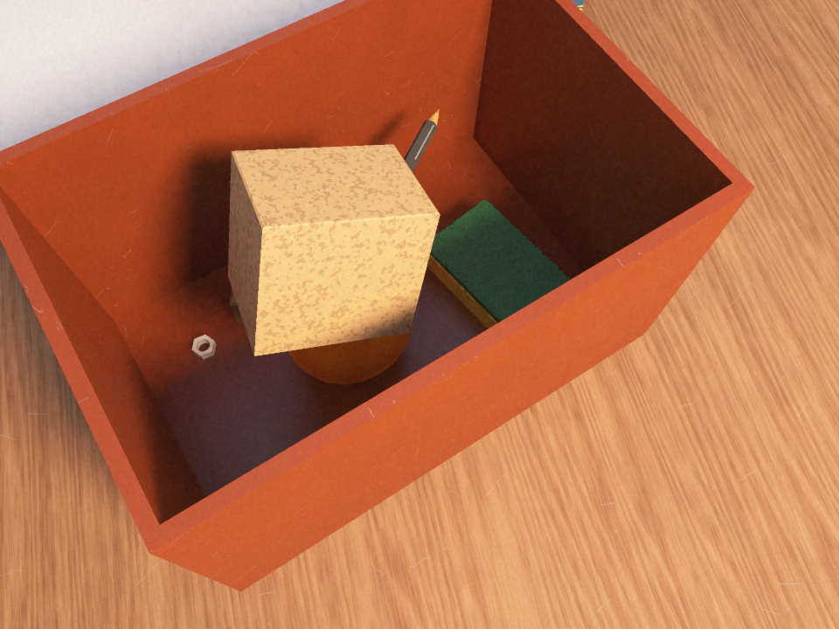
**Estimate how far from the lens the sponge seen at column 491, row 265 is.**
around 48 cm

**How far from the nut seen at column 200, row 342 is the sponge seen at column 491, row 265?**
around 19 cm

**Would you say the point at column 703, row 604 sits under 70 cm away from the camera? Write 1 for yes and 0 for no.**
1

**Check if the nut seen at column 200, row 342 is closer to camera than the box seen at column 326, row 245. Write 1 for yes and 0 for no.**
0

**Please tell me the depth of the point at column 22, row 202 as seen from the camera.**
around 36 cm

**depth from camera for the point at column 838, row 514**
around 45 cm

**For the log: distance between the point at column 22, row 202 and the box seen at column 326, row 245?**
around 16 cm

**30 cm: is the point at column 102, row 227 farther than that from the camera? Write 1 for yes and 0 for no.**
1

